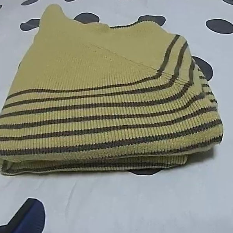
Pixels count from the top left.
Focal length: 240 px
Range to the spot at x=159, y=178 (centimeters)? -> Approx. 24.6 cm
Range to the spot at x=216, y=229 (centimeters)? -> Approx. 20.1 cm
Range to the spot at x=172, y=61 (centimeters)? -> Approx. 29.9 cm
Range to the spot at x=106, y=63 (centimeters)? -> Approx. 30.3 cm
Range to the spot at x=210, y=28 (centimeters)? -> Approx. 42.7 cm
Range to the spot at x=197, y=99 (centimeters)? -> Approx. 24.0 cm
